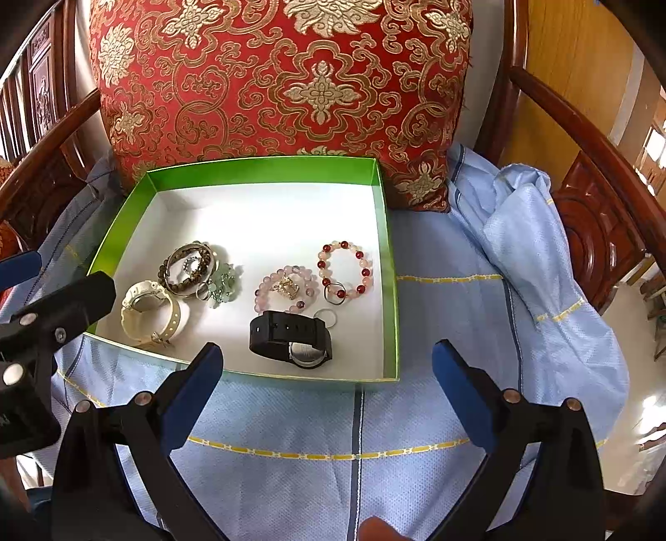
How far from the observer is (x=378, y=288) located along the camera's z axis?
236 mm

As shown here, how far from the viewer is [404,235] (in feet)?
0.919

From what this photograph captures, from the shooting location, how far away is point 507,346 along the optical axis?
199 millimetres

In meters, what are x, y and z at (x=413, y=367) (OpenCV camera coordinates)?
(0.072, 0.083, 0.201)

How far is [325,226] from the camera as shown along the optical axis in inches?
10.85

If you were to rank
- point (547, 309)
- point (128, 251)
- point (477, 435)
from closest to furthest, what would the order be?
1. point (477, 435)
2. point (547, 309)
3. point (128, 251)

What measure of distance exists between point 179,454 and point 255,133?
0.303 m

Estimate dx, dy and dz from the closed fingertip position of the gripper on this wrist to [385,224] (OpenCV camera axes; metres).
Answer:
(0.042, -0.073, 0.064)

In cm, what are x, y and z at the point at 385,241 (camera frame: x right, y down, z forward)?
(4.3, -2.2, 19.0)

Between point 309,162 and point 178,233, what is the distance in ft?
0.597

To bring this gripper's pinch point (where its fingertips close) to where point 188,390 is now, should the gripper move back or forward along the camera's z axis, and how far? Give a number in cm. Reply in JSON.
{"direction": "back", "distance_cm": 5.5}

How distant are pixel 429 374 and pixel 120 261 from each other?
0.330 metres

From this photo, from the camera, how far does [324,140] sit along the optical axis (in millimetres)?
218

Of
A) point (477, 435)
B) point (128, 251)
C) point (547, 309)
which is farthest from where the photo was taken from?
point (128, 251)

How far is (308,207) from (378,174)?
96mm

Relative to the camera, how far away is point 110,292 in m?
0.079

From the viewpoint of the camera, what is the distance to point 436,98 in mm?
180

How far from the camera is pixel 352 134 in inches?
8.26

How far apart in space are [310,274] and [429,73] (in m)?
0.219

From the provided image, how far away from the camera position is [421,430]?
170mm

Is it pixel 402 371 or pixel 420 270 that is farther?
pixel 420 270

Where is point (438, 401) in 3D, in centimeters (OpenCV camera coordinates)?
(9.2, 11.0, 18.2)

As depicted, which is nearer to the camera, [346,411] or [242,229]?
[346,411]

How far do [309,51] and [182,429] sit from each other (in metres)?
0.243

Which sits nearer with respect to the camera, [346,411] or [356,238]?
[346,411]

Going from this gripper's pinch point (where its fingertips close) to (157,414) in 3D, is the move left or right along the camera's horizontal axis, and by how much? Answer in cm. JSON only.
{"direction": "left", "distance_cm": 5.4}

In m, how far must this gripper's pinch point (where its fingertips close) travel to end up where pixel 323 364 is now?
0.084
